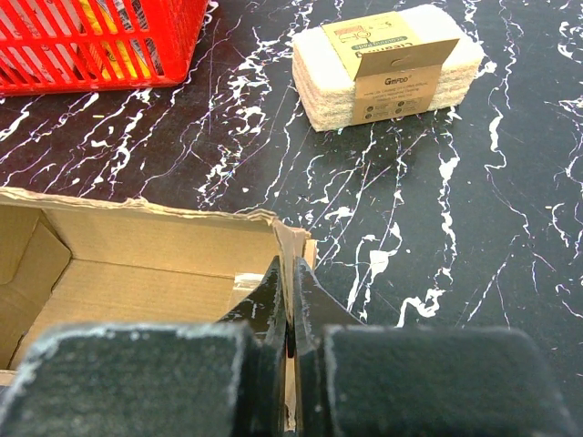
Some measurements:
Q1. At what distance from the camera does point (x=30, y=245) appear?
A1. 22.0 cm.

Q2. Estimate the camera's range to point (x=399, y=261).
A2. 24.9 cm.

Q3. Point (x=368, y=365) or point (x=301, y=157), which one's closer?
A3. Point (x=368, y=365).

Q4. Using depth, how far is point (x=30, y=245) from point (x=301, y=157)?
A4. 20.8 cm.

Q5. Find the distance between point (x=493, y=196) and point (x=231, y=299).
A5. 21.3 cm.

